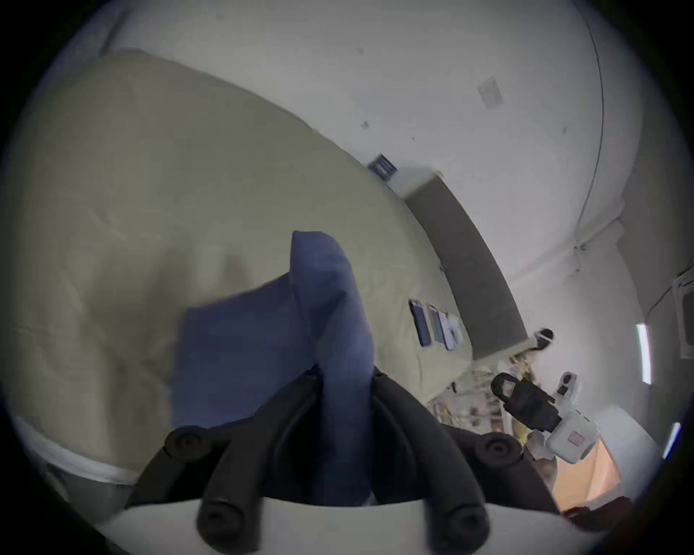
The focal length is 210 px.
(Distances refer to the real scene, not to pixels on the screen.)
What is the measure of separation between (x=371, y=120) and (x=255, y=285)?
107.9 cm

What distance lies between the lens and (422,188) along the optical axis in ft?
3.982

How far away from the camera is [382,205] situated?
2.791ft

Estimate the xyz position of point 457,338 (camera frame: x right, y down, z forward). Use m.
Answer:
(0.463, 0.251, 0.761)

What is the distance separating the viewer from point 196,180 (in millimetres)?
238

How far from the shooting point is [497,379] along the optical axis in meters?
0.203

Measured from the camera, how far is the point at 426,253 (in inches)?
37.11

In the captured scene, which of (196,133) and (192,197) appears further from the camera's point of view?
(196,133)

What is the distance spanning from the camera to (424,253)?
3.028 ft

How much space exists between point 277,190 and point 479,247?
3.143ft

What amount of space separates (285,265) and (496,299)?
0.919m

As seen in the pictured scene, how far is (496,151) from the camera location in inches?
42.36

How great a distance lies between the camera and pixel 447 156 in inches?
44.24

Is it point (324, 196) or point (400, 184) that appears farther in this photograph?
point (400, 184)

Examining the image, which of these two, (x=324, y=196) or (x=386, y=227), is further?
(x=386, y=227)

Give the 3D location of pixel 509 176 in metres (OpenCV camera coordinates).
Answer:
(1.418, -0.897, 1.281)

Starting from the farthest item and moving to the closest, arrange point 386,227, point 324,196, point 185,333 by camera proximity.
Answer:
point 386,227
point 324,196
point 185,333

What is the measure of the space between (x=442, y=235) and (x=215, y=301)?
110.7 cm

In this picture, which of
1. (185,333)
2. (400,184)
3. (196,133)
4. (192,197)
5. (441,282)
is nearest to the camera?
(185,333)

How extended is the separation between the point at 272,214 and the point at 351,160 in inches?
30.68

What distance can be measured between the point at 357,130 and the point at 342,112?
137 mm

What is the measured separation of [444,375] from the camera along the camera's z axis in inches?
21.61

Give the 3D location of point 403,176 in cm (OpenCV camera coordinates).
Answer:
(37.3, -68.4, 123.7)
